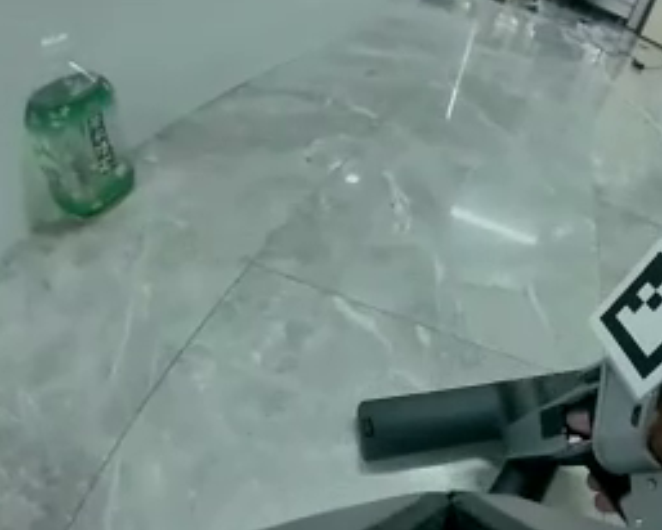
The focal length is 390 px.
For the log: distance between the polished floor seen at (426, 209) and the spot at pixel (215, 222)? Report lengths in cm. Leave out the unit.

26.1

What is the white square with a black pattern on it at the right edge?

It is a printed black-and-white fiducial marker.

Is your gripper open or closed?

I can't tell for sure, because only part of the gripper is clearly in view.

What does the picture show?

A shiny, pale grey marble-patterned floor with a clear green item standing near a wall on the left, and part of a dark grey gripper with a black-and-white marker at the lower right.

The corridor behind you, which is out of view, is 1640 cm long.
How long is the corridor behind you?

1640 cm

